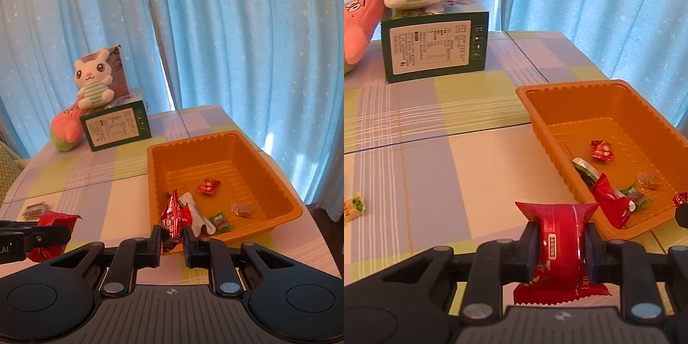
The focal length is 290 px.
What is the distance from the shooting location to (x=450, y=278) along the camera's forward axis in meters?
0.09

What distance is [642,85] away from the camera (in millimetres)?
956

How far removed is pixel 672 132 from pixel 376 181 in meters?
0.43

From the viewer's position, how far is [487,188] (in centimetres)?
36.6

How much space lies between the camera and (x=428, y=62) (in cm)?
50.0

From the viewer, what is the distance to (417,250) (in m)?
0.30

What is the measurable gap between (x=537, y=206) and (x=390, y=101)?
40.9cm

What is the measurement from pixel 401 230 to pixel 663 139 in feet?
1.28

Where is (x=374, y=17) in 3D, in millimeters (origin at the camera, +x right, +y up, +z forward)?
(-312, 312, 491)

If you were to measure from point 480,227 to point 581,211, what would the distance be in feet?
0.66

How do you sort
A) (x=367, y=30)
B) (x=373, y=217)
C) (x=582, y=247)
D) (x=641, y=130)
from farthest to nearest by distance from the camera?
(x=367, y=30) > (x=641, y=130) > (x=373, y=217) > (x=582, y=247)

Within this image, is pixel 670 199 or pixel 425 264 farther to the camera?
pixel 670 199

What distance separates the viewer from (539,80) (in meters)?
0.55

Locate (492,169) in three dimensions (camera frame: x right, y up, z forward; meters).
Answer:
(-0.032, 0.003, 0.388)

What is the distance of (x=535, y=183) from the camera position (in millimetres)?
380

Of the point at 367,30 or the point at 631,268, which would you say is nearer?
the point at 631,268

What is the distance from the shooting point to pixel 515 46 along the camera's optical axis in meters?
0.66

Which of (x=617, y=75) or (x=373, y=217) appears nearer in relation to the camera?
(x=373, y=217)

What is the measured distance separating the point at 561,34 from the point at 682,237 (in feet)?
2.15

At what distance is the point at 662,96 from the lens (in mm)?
948

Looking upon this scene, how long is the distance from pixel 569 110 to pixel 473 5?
0.929ft

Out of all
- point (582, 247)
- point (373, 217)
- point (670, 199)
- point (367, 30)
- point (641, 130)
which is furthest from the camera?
point (367, 30)

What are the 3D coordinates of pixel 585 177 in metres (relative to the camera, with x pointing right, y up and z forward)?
(0.089, -0.007, 0.365)
